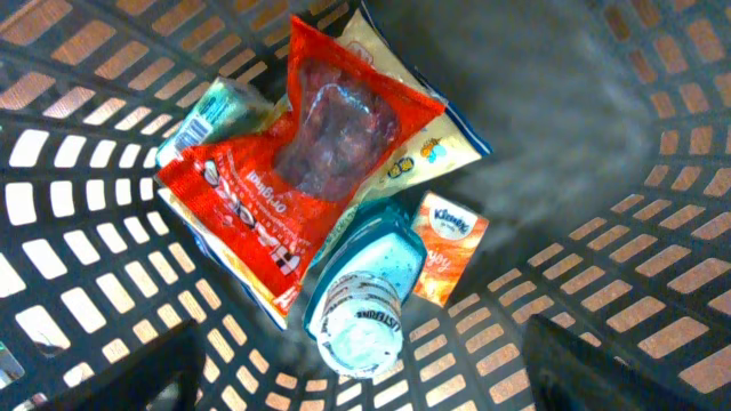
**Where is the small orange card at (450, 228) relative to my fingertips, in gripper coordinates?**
Right: 62 mm; down: 62 mm; forward: 167 mm

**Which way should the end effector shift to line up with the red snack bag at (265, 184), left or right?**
Left

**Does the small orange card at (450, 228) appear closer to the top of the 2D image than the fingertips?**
Yes

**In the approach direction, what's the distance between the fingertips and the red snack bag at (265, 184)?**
125 mm

